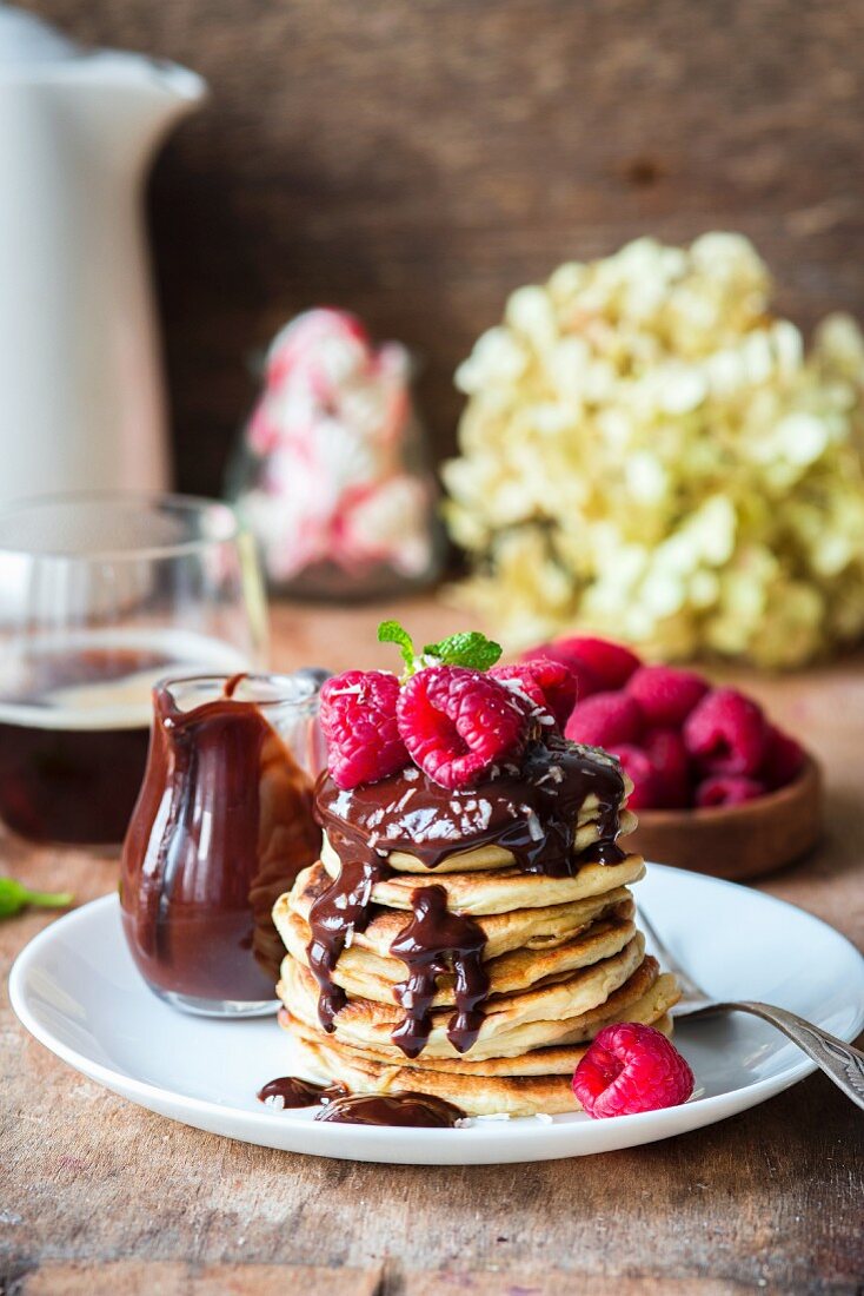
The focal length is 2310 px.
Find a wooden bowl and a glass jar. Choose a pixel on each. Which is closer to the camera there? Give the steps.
Wooden bowl: pixel (736, 832), depth ≈ 66.6 cm
Glass jar: pixel (221, 837), depth ≈ 57.2 cm
Depths: 57.2 < 66.6
Answer: glass jar
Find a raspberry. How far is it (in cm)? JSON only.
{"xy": [460, 723], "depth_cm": 50.2}
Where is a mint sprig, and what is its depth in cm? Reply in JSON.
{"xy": [443, 649], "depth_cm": 53.1}
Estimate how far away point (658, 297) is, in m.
0.905
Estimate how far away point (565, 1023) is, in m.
0.514
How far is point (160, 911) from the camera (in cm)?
56.9
